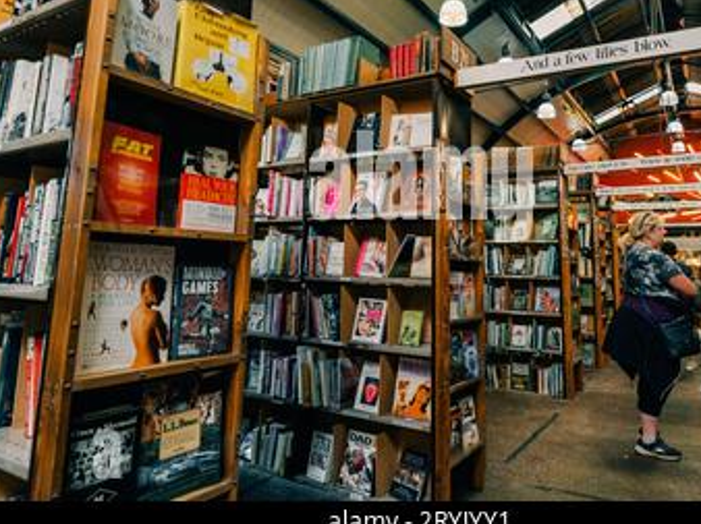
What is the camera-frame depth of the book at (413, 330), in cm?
284.4
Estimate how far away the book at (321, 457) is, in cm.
295.7
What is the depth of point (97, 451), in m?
1.176
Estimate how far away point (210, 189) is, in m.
1.461
